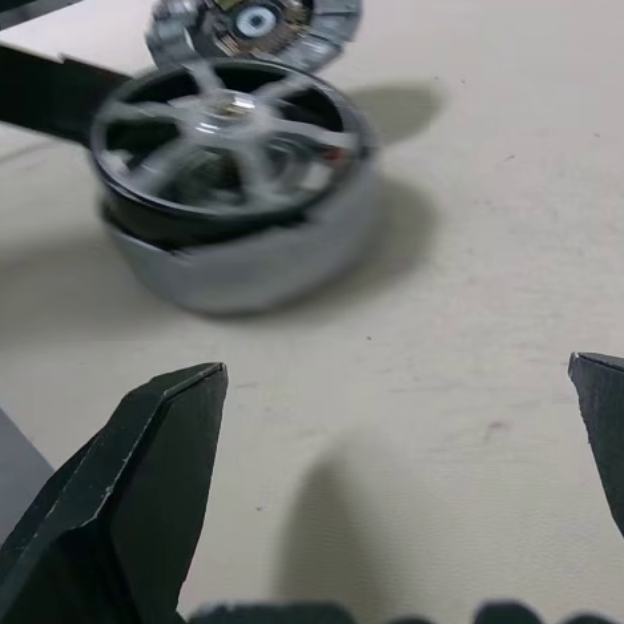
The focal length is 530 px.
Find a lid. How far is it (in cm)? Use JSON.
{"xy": [301, 33], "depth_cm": 20.1}
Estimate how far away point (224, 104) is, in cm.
16.7
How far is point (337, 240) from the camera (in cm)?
15.4
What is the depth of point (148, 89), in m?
0.171
